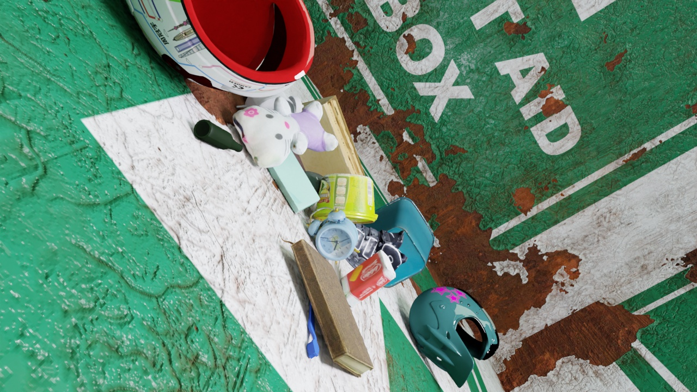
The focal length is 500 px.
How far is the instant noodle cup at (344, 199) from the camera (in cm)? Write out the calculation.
Edge pixels: (311, 214), (377, 214)
Physical span ~ 15.0 cm
Span in pixels = 377 - 311 = 66 px
Depth = focal length * physical span / span in pixels = 500 * 15.0 / 66 = 113.6 cm
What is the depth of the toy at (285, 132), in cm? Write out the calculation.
Edge pixels: (237, 132), (323, 107)
Physical span ~ 17.9 cm
Span in pixels = sqrt((323 - 237)**2 + (132 - 107)**2) = 90 px
Depth = focal length * physical span / span in pixels = 500 * 17.9 / 90 = 99.4 cm
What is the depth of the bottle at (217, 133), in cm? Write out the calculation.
Edge pixels: (194, 125), (241, 151)
Physical span ~ 8.8 cm
Span in pixels = sqrt((241 - 194)**2 + (151 - 125)**2) = 54 px
Depth = focal length * physical span / span in pixels = 500 * 8.8 / 54 = 81.5 cm
